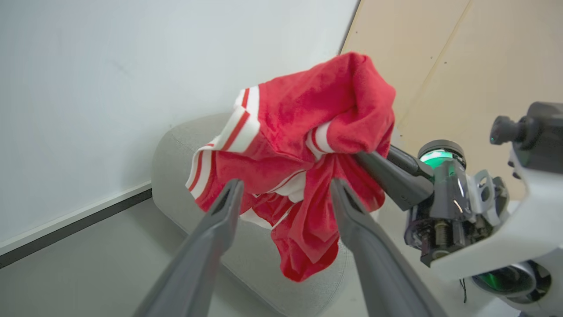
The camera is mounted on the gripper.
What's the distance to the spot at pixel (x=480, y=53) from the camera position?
1062 millimetres
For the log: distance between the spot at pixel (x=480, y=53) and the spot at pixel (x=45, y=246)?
1900 millimetres
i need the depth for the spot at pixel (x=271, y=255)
414 millimetres
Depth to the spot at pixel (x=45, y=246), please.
503 millimetres
